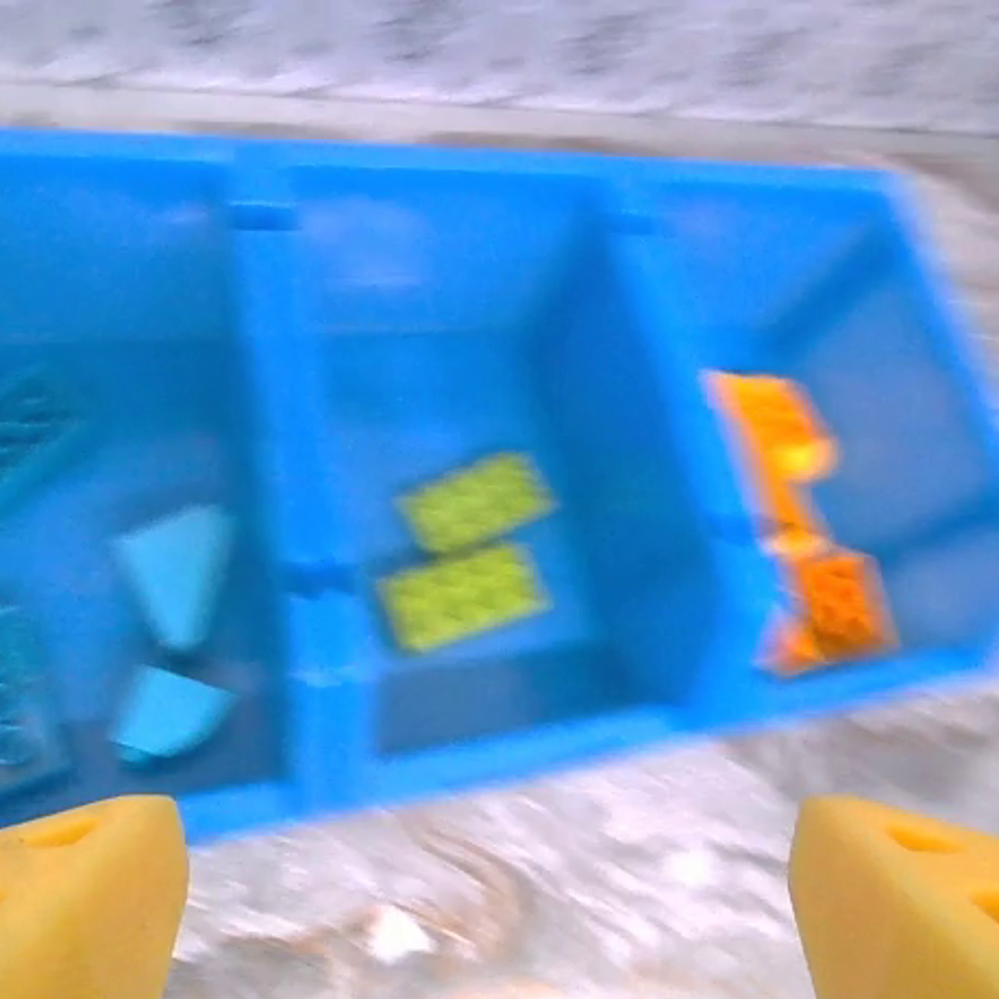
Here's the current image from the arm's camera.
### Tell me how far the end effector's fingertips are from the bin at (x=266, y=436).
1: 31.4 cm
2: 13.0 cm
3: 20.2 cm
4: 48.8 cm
3: 20.2 cm

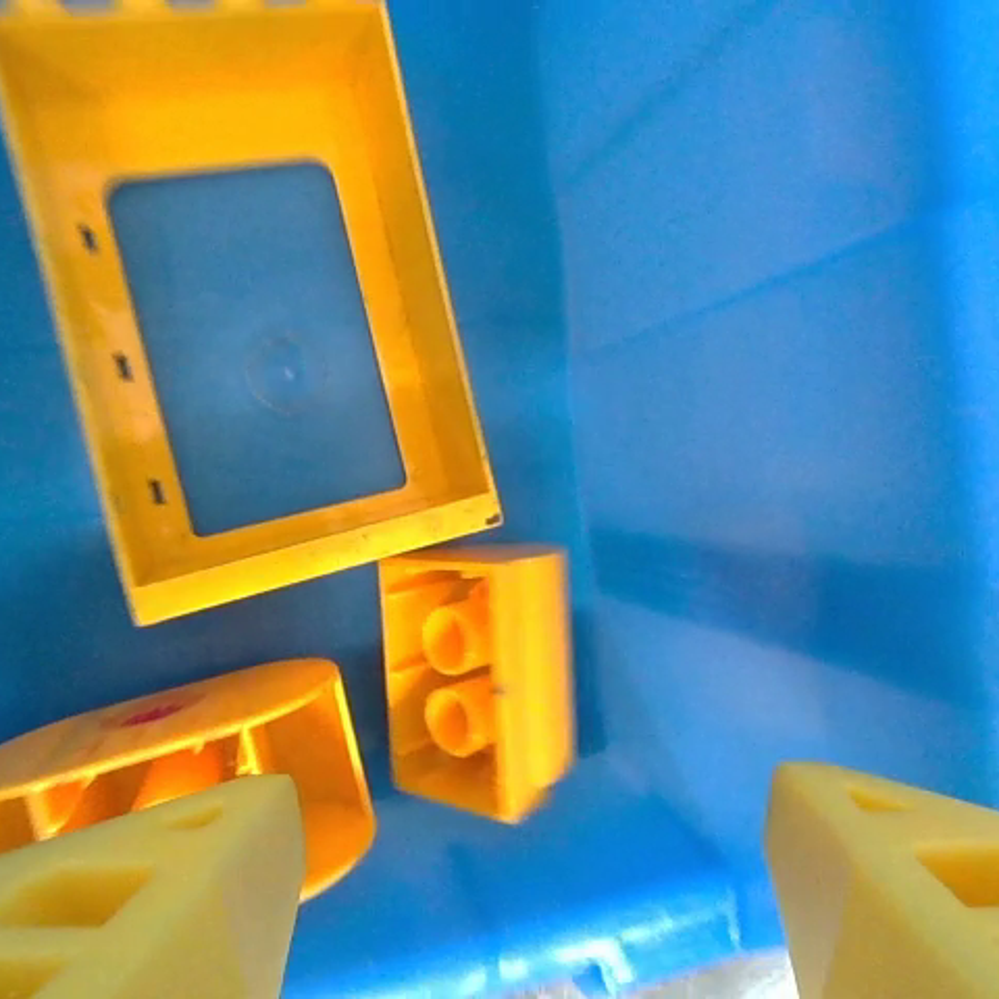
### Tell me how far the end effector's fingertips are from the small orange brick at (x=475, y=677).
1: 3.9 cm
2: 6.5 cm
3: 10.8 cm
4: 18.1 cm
2: 6.5 cm

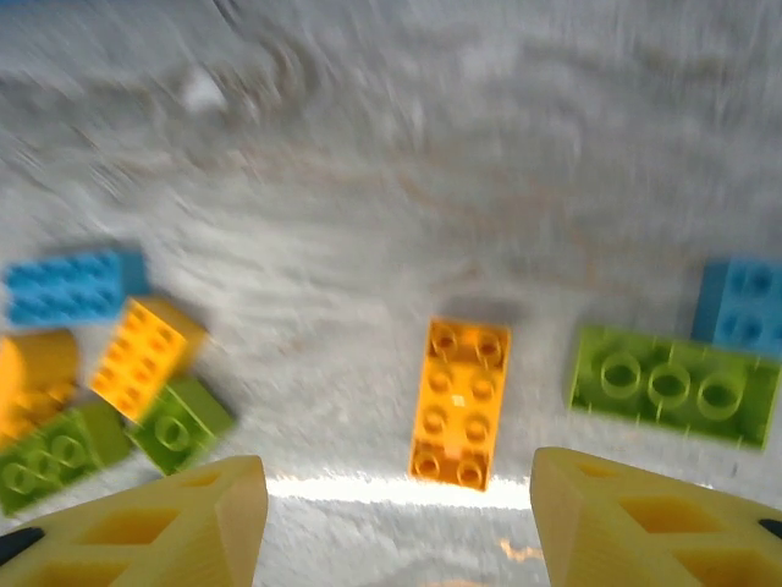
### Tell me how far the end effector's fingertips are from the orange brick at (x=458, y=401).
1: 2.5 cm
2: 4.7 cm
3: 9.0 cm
3: 9.0 cm

